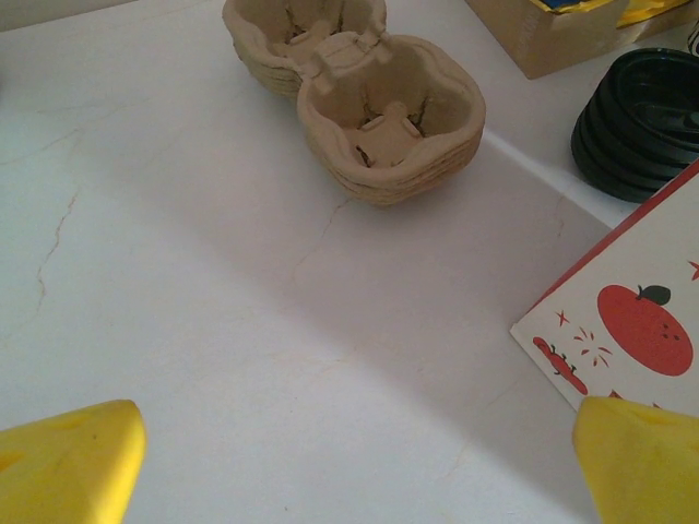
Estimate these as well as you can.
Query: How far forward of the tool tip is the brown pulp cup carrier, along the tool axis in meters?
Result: Roughly 0.256 m ahead of the tips.
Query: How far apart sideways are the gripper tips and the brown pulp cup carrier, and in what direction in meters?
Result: Around 0.026 m right.
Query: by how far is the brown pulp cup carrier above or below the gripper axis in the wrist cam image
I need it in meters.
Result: You need 0.034 m up.
